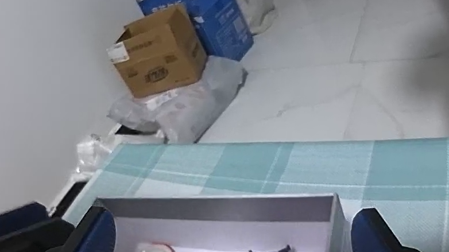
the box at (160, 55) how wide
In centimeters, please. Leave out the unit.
28.8

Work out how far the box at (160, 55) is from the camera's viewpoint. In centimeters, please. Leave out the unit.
109.4

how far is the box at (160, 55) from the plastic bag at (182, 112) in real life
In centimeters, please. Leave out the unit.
19.8

